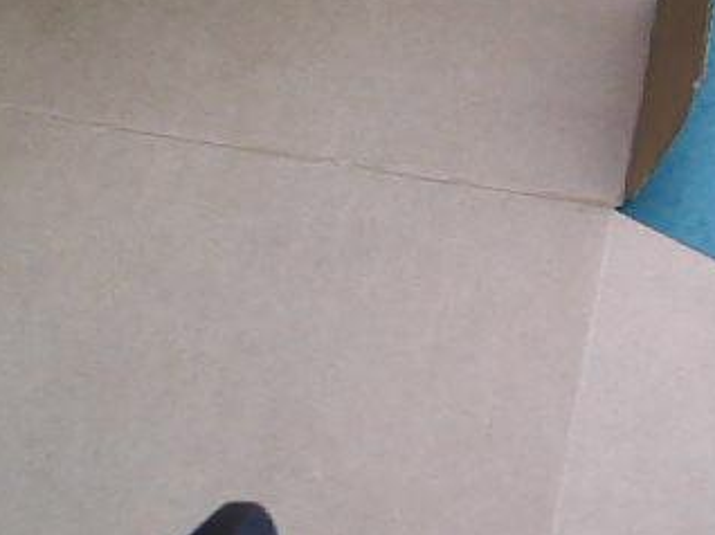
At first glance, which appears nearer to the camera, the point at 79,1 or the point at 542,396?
the point at 542,396

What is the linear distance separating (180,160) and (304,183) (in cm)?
5.1

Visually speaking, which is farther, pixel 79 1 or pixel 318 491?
pixel 79 1

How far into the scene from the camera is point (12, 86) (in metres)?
0.473

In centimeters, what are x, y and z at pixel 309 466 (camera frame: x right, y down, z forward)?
(-1.7, 7.2, 40.2)

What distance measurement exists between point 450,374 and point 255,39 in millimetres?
161

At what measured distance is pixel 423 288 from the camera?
414mm

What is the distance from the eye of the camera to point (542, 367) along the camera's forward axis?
0.397 metres

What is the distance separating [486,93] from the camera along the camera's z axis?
434 millimetres

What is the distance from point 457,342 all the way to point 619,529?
8.8 cm

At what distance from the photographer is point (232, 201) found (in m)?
0.440

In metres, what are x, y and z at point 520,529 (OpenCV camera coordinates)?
(0.056, 0.091, 0.381)

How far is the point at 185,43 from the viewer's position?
1.525ft

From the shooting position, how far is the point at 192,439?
41.3cm

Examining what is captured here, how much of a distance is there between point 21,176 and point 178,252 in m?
0.073

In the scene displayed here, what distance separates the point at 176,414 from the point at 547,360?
137 millimetres

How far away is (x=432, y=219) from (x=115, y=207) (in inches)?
4.88

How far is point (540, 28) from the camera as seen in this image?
1.437 ft

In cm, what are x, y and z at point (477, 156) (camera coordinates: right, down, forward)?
(4.6, -4.3, 42.7)

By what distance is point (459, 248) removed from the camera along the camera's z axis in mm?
417
